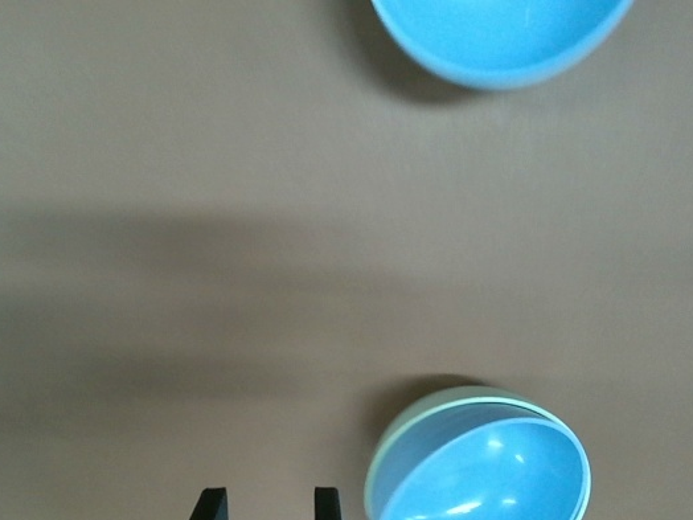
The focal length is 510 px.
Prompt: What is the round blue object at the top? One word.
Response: Bowl

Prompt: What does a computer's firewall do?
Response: Filters network traffic

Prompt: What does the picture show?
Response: The picture shows blue and pale green bowls on a plain greyish-brown surface, with dark gripper tips at the bottom edge.

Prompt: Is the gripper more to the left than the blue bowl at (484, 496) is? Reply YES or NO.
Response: YES

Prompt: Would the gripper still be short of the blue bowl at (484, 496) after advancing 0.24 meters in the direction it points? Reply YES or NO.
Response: NO

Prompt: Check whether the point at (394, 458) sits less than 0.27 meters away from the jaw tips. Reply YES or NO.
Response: YES

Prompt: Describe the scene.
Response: A blue bowl is partly visible at the top of a plain greyish-brown surface. Near the bottom, another blue bowl sits tilted inside a pale green one. Two dark gripper tips show at the bottom edge, and soft shadows fall across the left side.

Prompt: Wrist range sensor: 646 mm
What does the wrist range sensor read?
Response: The wrist range sensor reads 646 mm.

